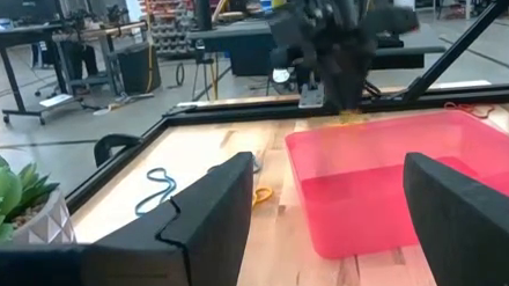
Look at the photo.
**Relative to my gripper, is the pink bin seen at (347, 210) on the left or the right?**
right

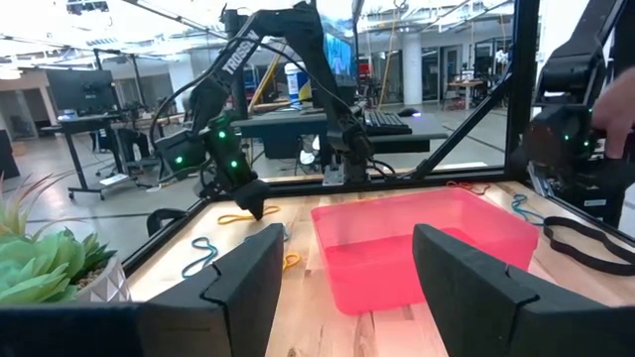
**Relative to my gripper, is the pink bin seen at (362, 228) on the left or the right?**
right

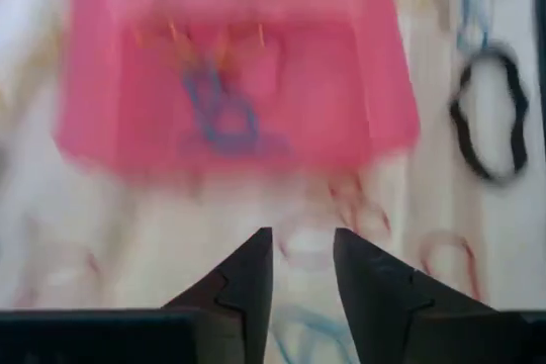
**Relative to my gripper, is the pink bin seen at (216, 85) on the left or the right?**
left

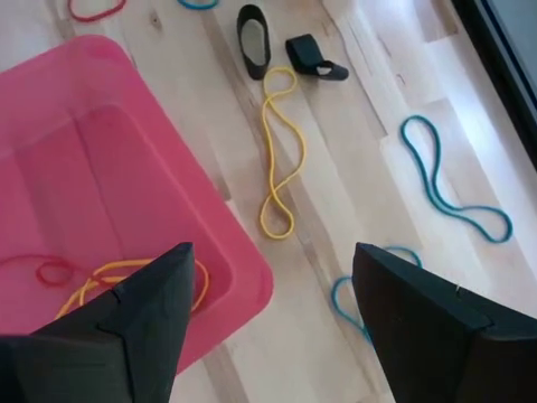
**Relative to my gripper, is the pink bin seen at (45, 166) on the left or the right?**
left

